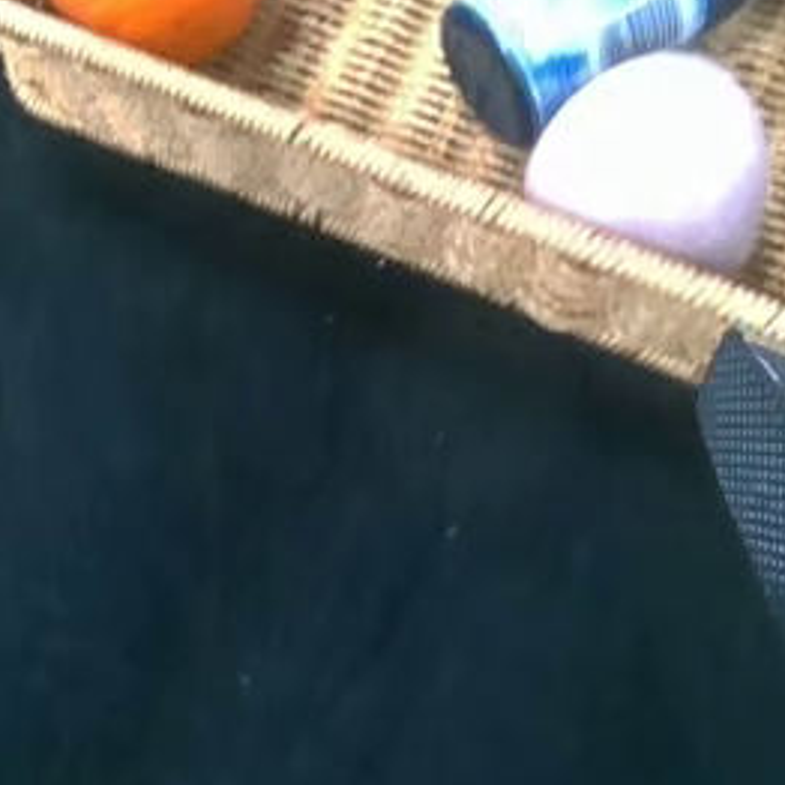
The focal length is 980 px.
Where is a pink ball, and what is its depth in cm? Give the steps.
Position in the image: (648, 166)
Edge pixels: (565, 108), (769, 187)
Size in the image = √((769 − 565)² + (187 − 108)²) = 219 px
True size ≈ 5.7 cm
Depth = focal length × true size / size in the image = 980 × 5.7 / 219 = 25.5 cm
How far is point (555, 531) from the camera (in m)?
0.292
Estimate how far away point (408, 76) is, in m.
0.325
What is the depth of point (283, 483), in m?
0.306
